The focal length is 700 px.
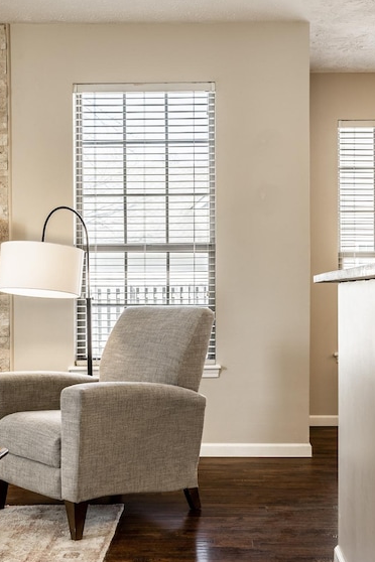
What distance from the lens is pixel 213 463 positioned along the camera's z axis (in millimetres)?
4416

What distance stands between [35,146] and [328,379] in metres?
2.97

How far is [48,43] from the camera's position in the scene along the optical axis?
4771 mm

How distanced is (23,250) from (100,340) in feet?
3.56

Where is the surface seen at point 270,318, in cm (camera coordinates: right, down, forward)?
(55, 25, 467)

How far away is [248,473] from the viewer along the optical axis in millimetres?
4134

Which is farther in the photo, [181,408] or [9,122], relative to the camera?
[9,122]

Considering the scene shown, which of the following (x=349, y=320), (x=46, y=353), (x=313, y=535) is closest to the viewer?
(x=349, y=320)

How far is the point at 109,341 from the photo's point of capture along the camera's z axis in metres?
3.79

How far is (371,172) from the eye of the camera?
231 inches

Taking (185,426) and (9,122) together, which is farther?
(9,122)

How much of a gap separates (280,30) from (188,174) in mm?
1125

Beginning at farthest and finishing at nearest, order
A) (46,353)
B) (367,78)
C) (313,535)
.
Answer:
1. (367,78)
2. (46,353)
3. (313,535)

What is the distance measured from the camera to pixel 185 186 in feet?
15.7

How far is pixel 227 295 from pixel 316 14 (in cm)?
191

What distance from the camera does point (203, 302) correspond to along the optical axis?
4734mm

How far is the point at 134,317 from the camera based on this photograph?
380 cm

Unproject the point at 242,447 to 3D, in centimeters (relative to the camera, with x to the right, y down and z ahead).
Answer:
(36, 111, 462)

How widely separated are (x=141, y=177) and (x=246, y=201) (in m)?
0.73

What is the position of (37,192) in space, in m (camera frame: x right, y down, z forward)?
(-1.01, -0.59, 4.74)

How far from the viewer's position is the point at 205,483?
3.90 meters

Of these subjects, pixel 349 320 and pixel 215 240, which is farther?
pixel 215 240

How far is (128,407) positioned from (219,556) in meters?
0.76
